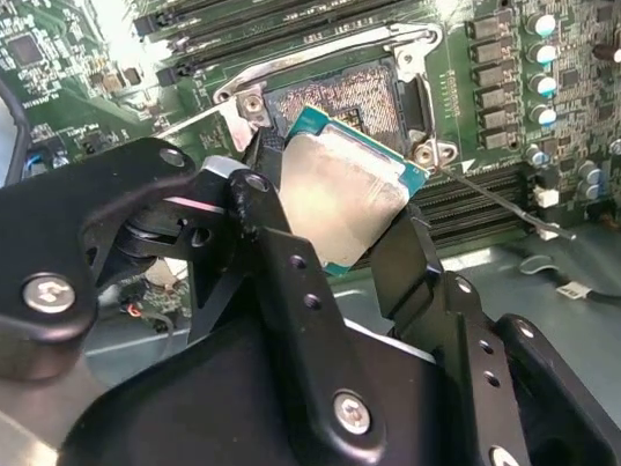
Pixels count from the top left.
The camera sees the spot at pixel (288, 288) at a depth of 7.8 centimetres.
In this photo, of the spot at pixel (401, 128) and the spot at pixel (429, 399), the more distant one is the spot at pixel (401, 128).
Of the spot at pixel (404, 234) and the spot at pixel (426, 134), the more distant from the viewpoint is the spot at pixel (426, 134).
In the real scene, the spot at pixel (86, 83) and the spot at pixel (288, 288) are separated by 17.2 centimetres, point to point.
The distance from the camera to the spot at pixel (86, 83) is 19.9 centimetres.
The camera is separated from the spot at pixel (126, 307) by 24.6 centimetres.
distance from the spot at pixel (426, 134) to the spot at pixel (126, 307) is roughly 17.8 centimetres
